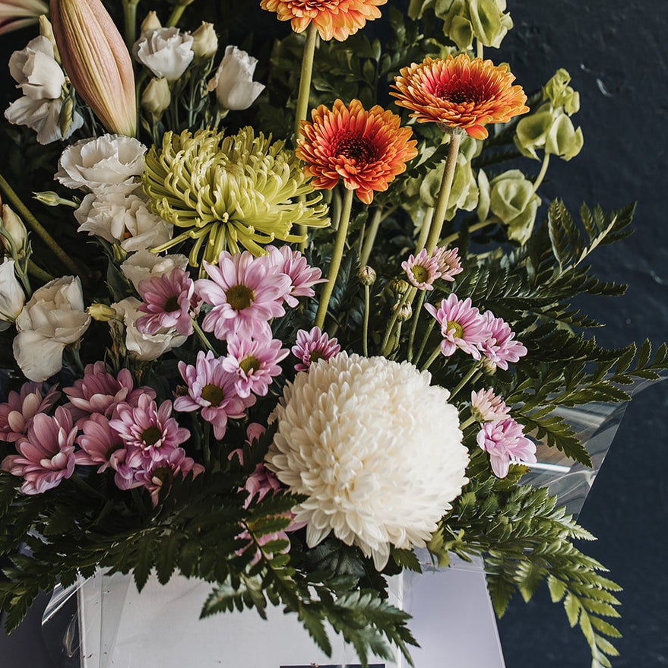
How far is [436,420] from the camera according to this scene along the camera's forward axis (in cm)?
63

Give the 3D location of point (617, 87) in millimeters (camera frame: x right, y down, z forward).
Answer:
(310, -272, 998)

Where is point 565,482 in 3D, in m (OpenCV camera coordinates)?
(0.20, 0.13, 0.83)

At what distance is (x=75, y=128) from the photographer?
687mm

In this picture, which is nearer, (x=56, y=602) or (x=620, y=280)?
(x=56, y=602)

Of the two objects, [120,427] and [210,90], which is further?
[210,90]

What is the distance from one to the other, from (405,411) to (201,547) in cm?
16

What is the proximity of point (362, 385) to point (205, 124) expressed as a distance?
0.28 metres

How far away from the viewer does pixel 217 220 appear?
636 millimetres

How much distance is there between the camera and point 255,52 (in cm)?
92

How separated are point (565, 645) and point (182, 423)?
77 centimetres

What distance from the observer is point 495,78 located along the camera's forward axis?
645 mm

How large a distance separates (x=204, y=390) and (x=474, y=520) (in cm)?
23

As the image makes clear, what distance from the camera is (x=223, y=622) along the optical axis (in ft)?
2.52

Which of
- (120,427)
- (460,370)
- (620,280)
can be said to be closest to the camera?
(120,427)

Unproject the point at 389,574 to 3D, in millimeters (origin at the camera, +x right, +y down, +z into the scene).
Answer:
(39, 174, 679)

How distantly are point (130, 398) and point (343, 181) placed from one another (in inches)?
8.8

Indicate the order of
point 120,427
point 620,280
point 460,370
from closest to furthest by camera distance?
point 120,427 → point 460,370 → point 620,280

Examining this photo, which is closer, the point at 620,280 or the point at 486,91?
the point at 486,91

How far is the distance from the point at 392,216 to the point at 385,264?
0.33 ft

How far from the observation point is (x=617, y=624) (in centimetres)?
126

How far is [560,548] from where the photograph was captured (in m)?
0.68

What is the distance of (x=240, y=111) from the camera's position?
0.89 metres
